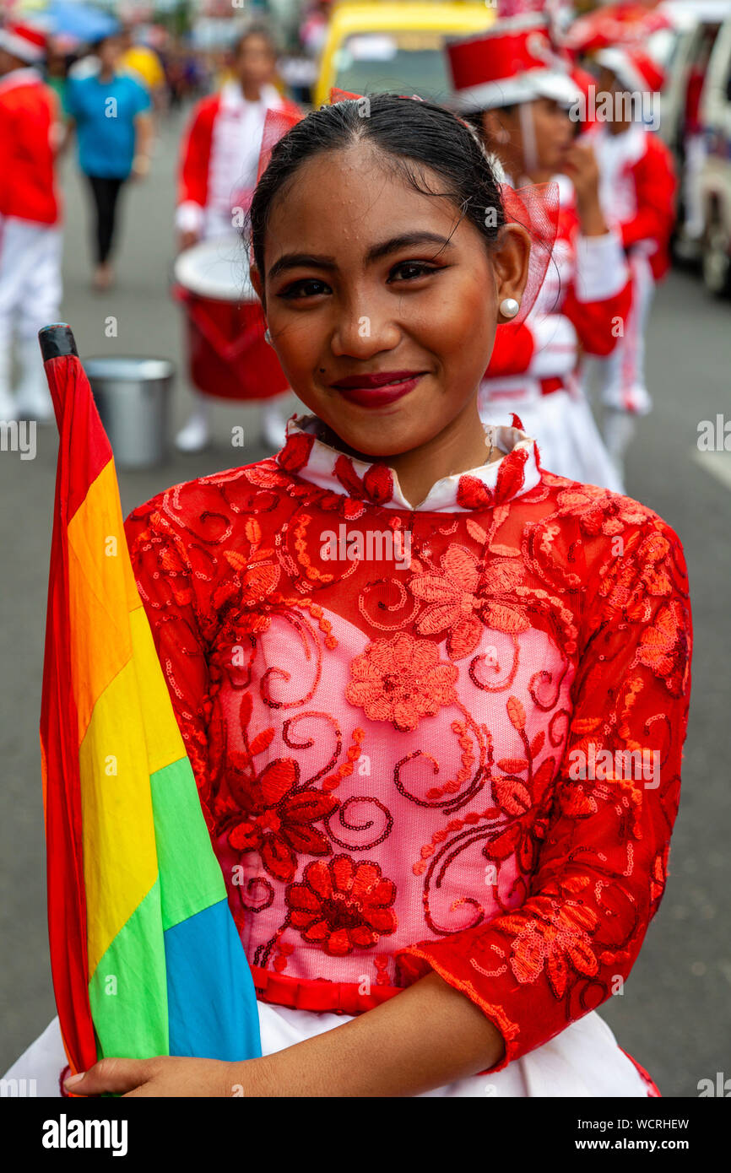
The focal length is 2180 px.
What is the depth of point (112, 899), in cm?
252.7
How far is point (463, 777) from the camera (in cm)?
260.0
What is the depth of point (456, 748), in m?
2.598
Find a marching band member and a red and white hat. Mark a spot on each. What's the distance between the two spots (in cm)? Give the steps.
Marching band member: at (581, 256), depth ≈ 422.9 cm
Red and white hat: at (508, 67), depth ≈ 443.7 cm
Difference in the image plane ≈ 43.5 cm
Depth difference = 443.7 - 422.9 = 20.8 cm
Distance = √(difference in the image plane² + depth difference²) = √(43.5² + 20.8²) = 48.2 cm
